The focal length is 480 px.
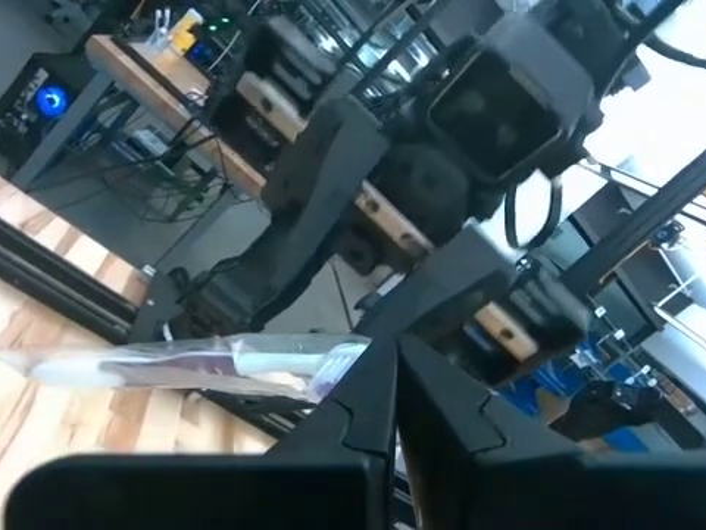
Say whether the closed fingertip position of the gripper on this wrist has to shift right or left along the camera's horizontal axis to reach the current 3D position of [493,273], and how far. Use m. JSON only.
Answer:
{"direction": "right", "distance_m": 0.043}

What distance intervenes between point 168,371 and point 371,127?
111mm

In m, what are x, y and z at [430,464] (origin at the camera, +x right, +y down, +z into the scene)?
(0.012, 0.032, 0.076)

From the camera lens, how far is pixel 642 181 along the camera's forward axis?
325.7 centimetres

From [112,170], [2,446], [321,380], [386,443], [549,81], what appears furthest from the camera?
[112,170]

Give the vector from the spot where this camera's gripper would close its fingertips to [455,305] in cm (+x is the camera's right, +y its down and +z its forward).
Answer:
(2.8, -0.5, 7.2)

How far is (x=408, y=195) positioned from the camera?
20.3 centimetres

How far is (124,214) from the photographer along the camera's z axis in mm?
2297

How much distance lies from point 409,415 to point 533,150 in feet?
0.46

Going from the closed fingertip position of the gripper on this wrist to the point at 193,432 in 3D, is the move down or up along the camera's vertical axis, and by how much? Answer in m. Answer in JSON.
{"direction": "down", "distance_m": 0.190}

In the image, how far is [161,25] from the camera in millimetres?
2089

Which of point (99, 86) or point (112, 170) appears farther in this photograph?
point (112, 170)

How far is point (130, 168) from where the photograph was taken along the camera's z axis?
2570 mm

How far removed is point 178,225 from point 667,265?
5.07 meters

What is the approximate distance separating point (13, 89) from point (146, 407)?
7.022 ft

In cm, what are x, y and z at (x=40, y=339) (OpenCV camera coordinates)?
(-34.5, 8.2, 52.2)

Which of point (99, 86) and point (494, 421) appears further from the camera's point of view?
point (99, 86)

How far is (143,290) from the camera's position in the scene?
0.72 meters

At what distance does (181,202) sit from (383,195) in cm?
284.2

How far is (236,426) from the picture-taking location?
66.9cm

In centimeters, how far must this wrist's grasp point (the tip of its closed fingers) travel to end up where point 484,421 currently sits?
4.5

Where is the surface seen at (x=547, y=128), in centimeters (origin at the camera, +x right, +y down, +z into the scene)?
(7.5, -5.3, 18.4)

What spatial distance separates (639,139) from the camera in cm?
349.4

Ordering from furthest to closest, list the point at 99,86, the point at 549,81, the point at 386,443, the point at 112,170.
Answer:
the point at 112,170, the point at 99,86, the point at 549,81, the point at 386,443

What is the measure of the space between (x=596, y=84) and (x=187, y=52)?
252.8 cm

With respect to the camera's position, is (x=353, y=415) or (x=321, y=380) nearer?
(x=353, y=415)

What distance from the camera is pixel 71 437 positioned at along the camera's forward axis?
46.4 centimetres
